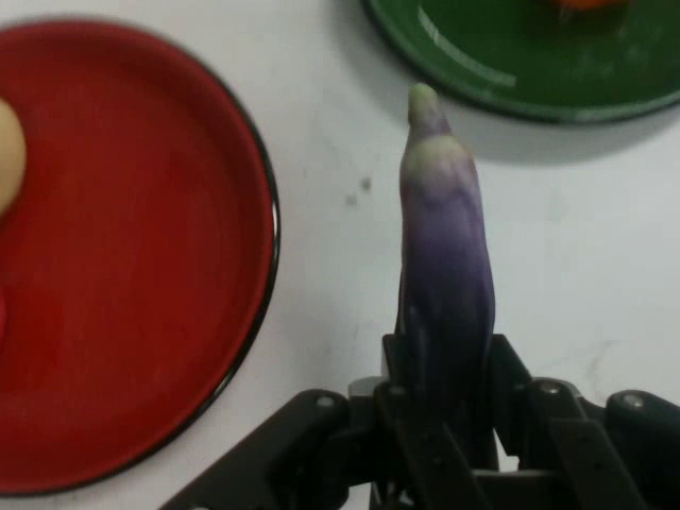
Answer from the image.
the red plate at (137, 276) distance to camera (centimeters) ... 33.6
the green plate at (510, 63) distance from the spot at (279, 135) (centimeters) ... 12.7
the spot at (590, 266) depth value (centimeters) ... 32.0
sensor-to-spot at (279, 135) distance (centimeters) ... 34.8
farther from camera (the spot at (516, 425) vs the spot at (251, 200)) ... spot at (251, 200)
